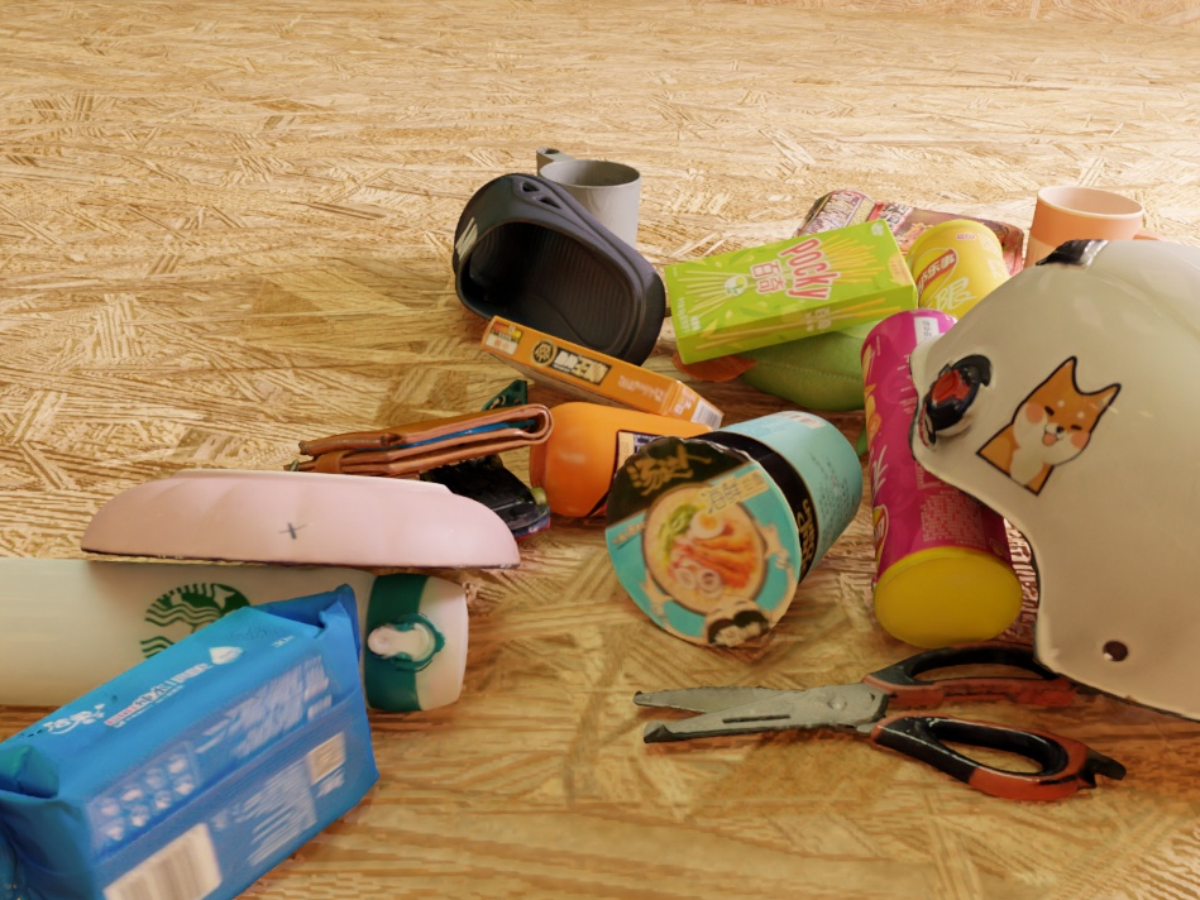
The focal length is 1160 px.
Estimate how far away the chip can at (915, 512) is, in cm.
64.4
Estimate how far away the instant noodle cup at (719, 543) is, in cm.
61.3
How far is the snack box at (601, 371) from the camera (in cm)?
76.3
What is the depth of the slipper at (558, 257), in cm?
86.6
